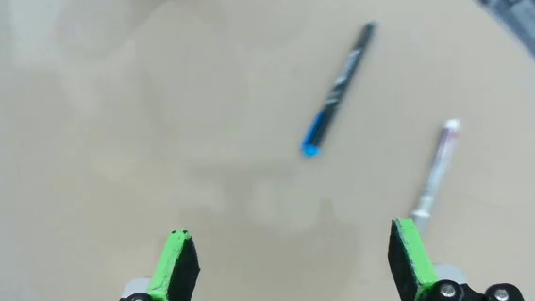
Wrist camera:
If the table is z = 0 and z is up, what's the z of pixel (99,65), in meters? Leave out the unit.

0.000

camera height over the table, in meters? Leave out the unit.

0.265

